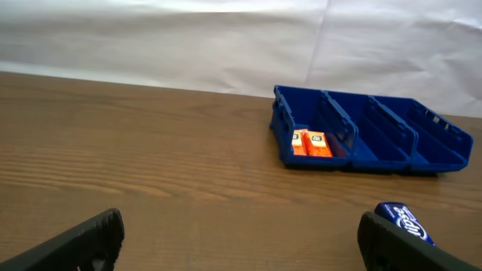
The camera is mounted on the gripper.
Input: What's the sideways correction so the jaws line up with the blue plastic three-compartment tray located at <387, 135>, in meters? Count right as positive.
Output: +0.245
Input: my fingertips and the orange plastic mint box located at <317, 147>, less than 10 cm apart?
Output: No.
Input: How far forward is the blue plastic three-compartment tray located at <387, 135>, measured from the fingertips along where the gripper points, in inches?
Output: 12.9
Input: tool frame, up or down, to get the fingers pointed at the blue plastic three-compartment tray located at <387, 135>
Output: down
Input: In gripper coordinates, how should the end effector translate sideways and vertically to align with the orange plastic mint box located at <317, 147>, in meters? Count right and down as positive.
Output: (+0.115, +0.120)
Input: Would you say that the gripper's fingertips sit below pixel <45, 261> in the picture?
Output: No.
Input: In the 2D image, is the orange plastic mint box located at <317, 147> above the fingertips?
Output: Yes.
